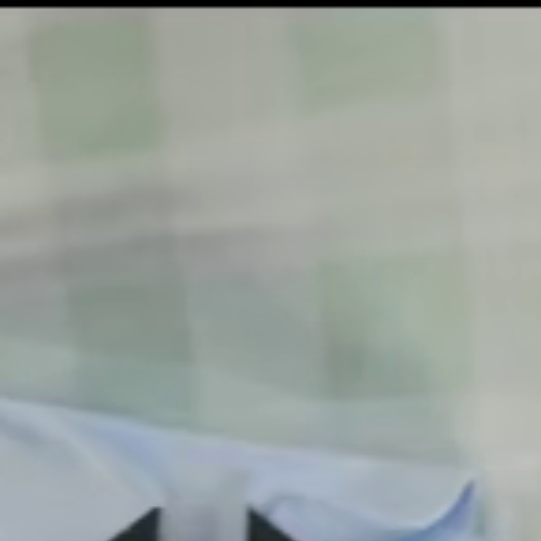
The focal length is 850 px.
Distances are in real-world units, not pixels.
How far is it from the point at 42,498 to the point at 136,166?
0.109 m

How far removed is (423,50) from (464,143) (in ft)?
0.089

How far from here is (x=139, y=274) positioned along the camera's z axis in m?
0.263

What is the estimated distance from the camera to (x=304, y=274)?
0.823ft

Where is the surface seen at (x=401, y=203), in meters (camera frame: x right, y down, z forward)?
(0.036, -0.018, 0.243)

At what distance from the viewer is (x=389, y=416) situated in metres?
0.247

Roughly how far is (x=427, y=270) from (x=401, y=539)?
0.247 feet

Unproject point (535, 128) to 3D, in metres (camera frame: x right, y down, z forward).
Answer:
(0.068, -0.036, 0.234)

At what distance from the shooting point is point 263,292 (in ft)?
0.834

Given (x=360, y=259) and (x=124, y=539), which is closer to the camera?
(x=124, y=539)

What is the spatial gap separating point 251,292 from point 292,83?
0.197ft

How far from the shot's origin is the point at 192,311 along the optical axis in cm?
26.0

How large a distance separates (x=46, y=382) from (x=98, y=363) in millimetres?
20

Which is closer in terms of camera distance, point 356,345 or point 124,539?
point 124,539

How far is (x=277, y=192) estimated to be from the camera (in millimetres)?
252

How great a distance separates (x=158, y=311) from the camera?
26.3cm

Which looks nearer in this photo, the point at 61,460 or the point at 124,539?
the point at 124,539

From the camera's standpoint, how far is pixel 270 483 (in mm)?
247

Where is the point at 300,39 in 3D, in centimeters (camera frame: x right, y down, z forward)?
(0.8, -6.4, 24.8)

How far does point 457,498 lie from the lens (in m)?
0.239

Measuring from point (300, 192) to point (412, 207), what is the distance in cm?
3.1
